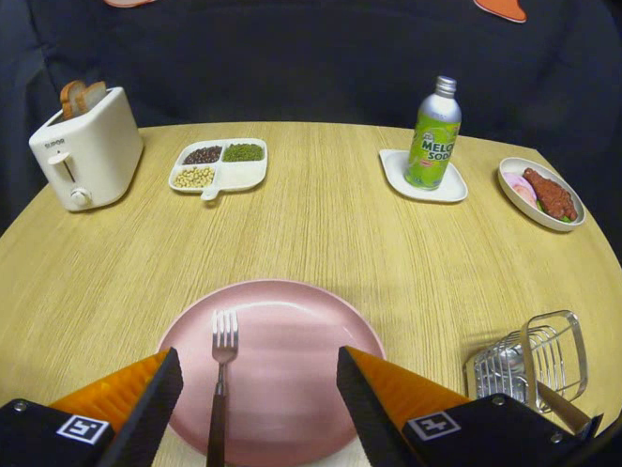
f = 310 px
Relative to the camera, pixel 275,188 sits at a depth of 17.9in.
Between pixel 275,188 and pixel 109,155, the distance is 10.2in.
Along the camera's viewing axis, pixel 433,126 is 14.6in out.
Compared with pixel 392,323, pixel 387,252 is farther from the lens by 2.9in.
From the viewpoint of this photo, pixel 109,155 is 14.3in away.
